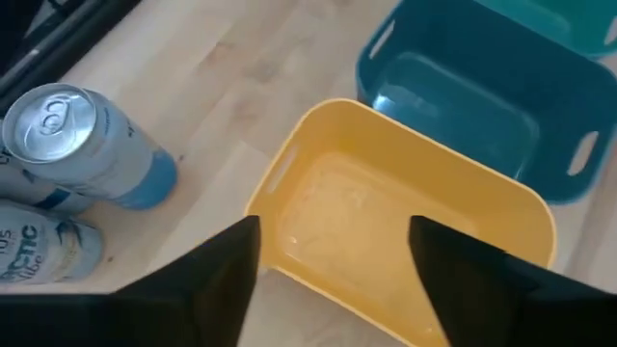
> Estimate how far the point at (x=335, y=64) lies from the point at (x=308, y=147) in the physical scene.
12.6 centimetres
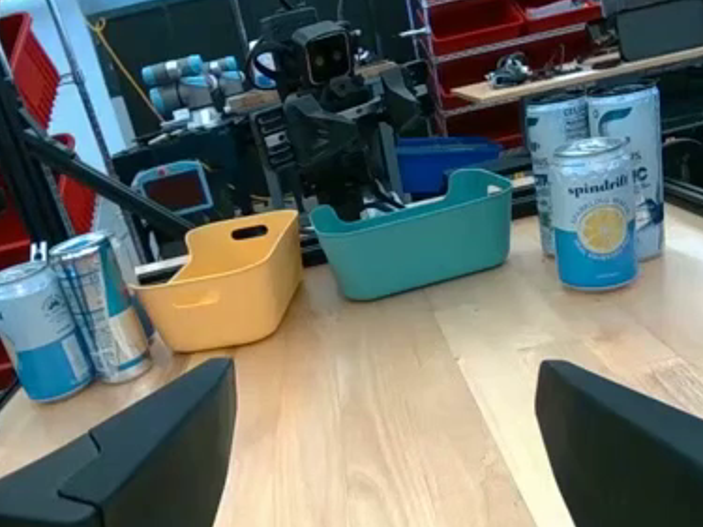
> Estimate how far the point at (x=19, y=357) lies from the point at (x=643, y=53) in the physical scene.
307.8 centimetres
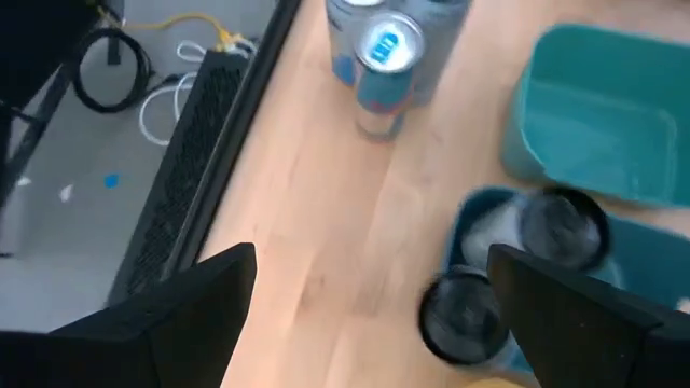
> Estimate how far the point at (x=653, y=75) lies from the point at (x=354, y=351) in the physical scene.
40.5 centimetres
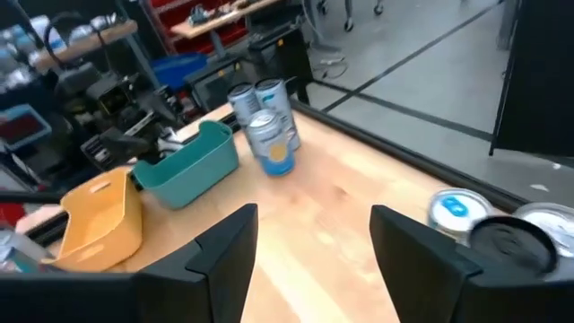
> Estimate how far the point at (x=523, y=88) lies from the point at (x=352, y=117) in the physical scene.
109.9 centimetres
